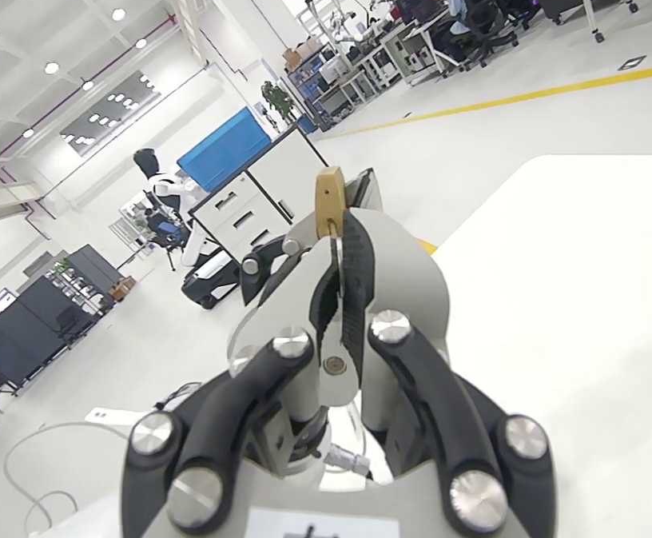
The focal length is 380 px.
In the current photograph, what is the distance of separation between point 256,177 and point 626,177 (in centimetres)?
176.4

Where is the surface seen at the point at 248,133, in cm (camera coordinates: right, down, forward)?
(-42.9, -77.0, 206.7)

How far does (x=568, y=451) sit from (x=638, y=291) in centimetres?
15.1

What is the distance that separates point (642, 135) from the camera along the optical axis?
5.023ft

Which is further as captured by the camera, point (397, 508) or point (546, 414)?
point (546, 414)

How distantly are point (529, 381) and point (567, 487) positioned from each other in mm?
90

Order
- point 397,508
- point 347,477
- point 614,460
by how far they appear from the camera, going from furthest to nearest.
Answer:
point 347,477 → point 614,460 → point 397,508

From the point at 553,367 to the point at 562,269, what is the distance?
4.57 inches

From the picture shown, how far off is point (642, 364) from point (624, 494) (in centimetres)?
9.6

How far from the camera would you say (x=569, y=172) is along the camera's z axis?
1.597ft

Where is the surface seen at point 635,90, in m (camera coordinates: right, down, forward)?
(1.570, -0.895, 1.776)

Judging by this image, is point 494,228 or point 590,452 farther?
point 494,228

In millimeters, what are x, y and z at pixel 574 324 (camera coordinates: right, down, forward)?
(224, 49, 340)

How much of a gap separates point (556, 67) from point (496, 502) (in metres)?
3.395

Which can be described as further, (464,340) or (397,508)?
(464,340)

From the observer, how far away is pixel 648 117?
5.153 ft

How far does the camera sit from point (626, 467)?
24.4cm

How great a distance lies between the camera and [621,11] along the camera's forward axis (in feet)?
8.277

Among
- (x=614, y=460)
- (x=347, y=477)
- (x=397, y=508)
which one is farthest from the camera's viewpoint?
(x=347, y=477)

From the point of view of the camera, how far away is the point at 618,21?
243.2 centimetres

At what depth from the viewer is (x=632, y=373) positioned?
279 mm

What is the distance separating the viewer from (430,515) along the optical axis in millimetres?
70

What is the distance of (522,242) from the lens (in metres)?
0.460
